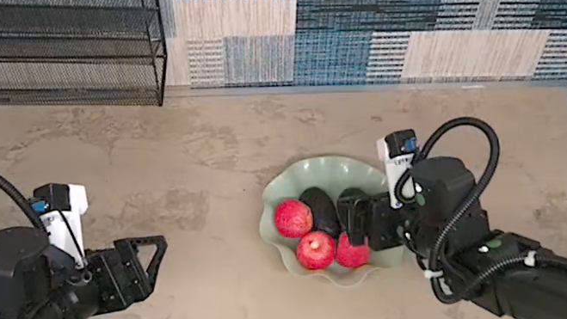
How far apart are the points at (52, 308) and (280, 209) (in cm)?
43.2
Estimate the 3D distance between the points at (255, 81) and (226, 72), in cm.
5.9
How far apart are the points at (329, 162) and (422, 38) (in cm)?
33.7
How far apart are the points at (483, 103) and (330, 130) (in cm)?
29.5
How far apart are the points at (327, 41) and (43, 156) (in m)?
0.548
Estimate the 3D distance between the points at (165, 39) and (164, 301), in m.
0.462
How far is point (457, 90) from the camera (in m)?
1.254
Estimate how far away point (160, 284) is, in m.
0.982
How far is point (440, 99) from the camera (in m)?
1.226
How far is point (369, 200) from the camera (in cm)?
81.2
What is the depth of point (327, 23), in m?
1.171
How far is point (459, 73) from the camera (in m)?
1.262
